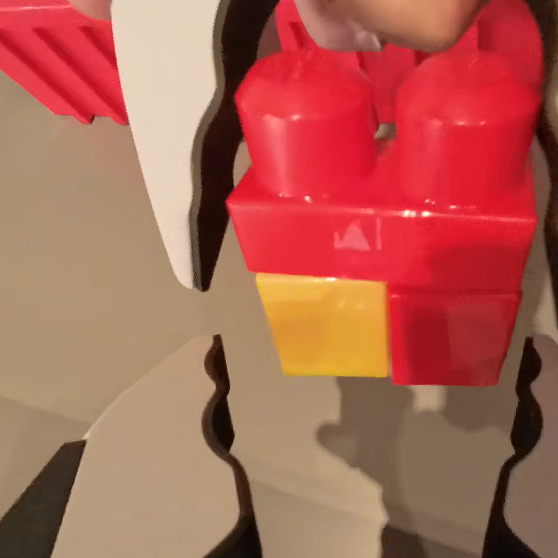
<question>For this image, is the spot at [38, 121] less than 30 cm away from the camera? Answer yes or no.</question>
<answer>no</answer>
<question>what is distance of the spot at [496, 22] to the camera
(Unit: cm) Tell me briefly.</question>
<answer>The camera is separated from the spot at [496, 22] by 25.4 cm.</answer>
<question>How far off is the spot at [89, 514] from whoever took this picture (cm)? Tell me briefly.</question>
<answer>The spot at [89, 514] is at a depth of 7.4 cm.</answer>
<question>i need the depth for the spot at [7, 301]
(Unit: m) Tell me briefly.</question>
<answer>In camera coordinates, the spot at [7, 301] has a depth of 0.386 m.</answer>
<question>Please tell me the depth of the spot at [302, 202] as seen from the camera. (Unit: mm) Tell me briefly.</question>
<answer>The distance from the camera to the spot at [302, 202] is 92 mm.</answer>
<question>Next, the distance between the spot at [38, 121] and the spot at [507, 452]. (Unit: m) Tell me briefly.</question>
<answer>The distance of the spot at [38, 121] from the spot at [507, 452] is about 0.427 m.</answer>
